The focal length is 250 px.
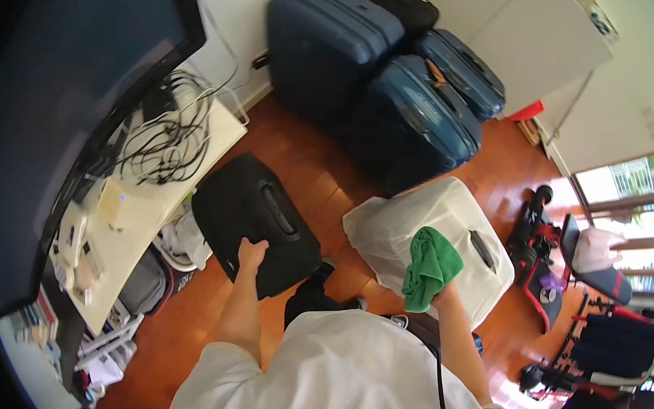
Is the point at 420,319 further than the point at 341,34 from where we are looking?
Yes

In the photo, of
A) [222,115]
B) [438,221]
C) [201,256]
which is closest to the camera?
[222,115]

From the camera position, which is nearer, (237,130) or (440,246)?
(440,246)

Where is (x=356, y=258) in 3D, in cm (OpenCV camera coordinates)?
(17.1, 31.9, 142.7)

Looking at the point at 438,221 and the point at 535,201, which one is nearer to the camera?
the point at 438,221

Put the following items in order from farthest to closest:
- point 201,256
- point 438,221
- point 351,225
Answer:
point 351,225 → point 201,256 → point 438,221

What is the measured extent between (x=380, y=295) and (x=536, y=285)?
52.94 inches

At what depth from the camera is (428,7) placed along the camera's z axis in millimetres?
806

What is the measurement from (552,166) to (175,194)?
295.6 cm

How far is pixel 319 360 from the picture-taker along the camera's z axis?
0.25 metres

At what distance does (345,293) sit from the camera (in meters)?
1.32

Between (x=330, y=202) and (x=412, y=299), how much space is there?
3.007 feet

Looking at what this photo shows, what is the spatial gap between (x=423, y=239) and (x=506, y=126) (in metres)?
1.87

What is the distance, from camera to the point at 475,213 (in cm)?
69.5

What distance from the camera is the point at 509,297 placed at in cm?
128.8

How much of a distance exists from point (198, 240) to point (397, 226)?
74.2 centimetres

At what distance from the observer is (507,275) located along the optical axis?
0.69m

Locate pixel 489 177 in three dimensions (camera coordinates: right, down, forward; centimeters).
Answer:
(121.1, -20.1, 156.7)

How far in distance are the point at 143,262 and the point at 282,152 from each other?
2.819 ft

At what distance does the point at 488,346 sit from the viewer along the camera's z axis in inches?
55.67

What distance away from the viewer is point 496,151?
1.59 m

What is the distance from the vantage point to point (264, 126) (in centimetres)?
125.3

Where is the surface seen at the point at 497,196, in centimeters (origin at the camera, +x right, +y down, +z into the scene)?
(131.4, -6.1, 158.6)
